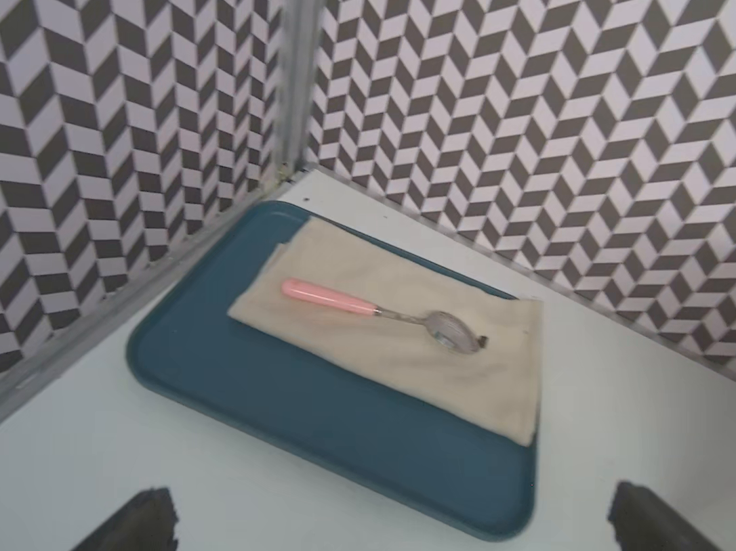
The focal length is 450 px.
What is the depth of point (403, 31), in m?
0.48
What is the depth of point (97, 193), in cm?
37.4
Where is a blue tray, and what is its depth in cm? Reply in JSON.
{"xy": [316, 425], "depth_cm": 33.9}
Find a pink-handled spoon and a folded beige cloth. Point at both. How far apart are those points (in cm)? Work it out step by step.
Pink-handled spoon: at (358, 309), depth ≈ 42.0 cm
Folded beige cloth: at (457, 383), depth ≈ 37.9 cm
Offset in the image plane ≈ 9.7 cm
Depth offset = 42.0 − 37.9 = 4.1 cm
Straight-line distance = √(offset in the image plane² + depth offset²) = √(9.7² + 4.1²) = 10.5 cm
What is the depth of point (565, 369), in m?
0.45
